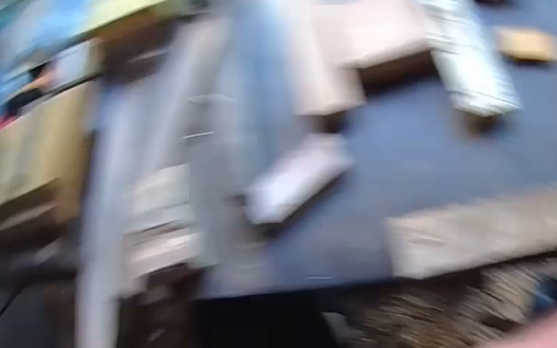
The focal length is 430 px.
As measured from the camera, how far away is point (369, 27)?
0.403 meters

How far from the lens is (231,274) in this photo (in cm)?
38.5

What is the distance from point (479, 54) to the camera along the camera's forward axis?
35.5 cm

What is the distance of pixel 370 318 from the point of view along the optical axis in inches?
35.85

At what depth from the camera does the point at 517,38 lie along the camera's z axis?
13.63 inches

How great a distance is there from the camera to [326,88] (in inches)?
15.32

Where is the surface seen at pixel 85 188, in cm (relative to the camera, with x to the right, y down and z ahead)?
(-24.6, 0.9, 50.4)

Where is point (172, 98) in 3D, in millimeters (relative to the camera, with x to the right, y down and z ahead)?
(-126, -88, 487)

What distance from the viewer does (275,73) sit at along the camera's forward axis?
42.5cm

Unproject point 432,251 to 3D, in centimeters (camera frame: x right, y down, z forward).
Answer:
(11.7, 5.9, 31.0)

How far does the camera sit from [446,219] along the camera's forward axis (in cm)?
31.8

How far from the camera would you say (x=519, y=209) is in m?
0.296
